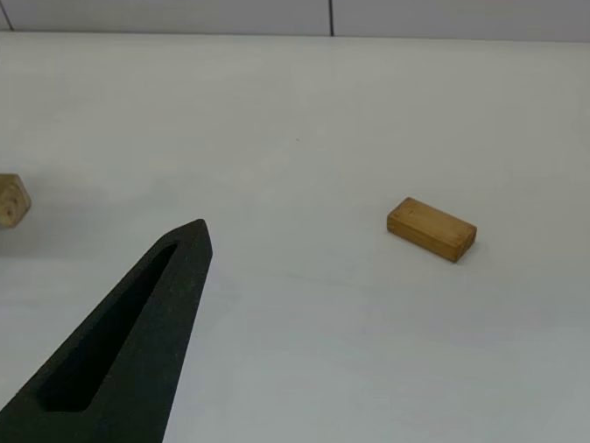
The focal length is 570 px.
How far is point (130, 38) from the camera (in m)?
0.674
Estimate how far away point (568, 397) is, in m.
0.318
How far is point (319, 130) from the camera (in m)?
0.526
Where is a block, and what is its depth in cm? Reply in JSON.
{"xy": [425, 226], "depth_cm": 40.1}
